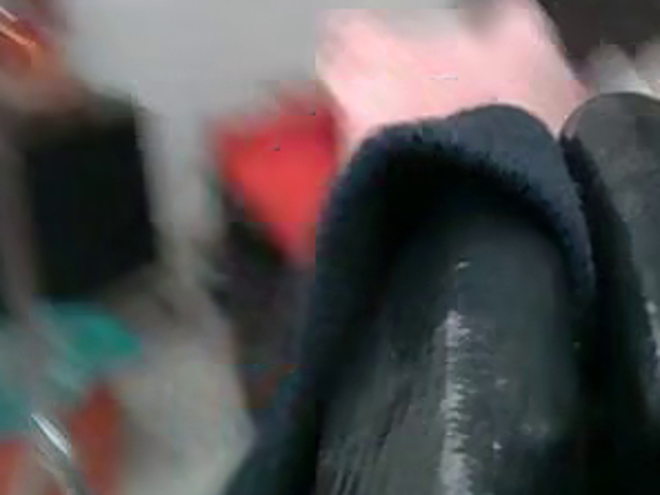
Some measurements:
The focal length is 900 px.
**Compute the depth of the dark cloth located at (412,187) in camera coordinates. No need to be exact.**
The camera is 3 in from the dark cloth located at (412,187).

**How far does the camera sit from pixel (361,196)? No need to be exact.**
Somewhere near 3 in.

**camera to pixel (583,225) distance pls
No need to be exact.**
I'd estimate 3 in.

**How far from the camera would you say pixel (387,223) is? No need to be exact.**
Close to 3 in.

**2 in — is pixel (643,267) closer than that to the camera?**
No.

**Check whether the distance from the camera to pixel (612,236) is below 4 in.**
Yes.

